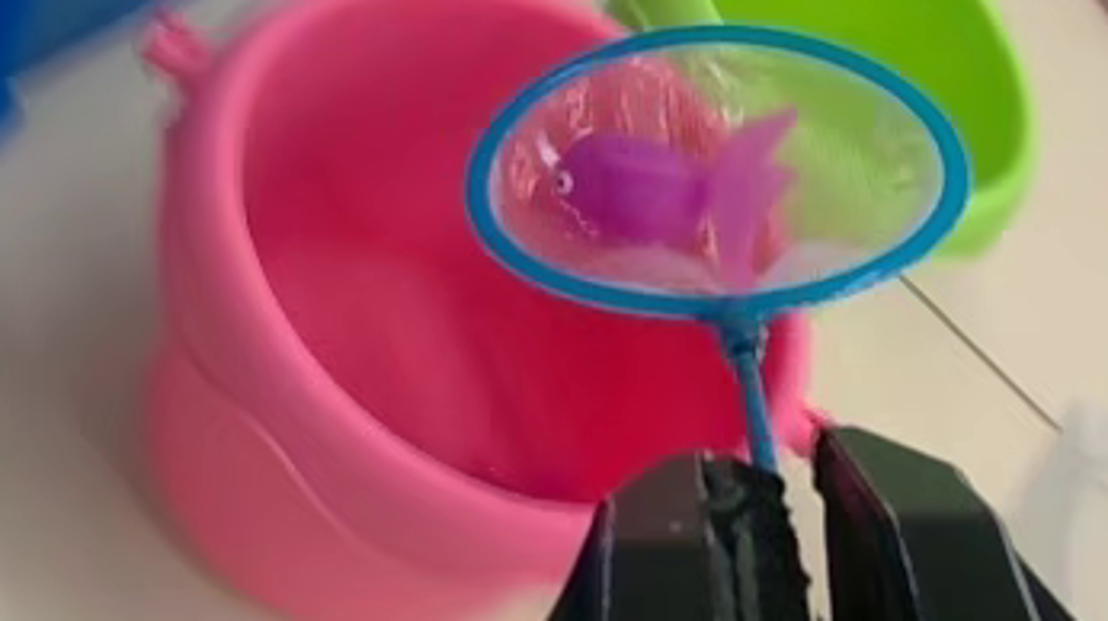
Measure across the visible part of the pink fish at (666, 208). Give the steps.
Actual span ≈ 3.1 cm
Opposite edges: (579, 219), (782, 194)
Span in the image = √((782 − 579)² + (219 − 194)²) = 205 px
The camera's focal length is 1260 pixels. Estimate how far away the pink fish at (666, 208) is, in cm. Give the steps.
Depth = focal length × actual span ÷ span in the image = 1260 × 3.1 ÷ 205 = 19.1 cm
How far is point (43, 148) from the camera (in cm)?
29.1
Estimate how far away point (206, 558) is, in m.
0.272
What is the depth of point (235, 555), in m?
0.263
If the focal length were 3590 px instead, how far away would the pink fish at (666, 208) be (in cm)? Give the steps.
Depth = focal length × actual span ÷ span in the image = 3590 × 3.1 ÷ 205 = 54.3 cm
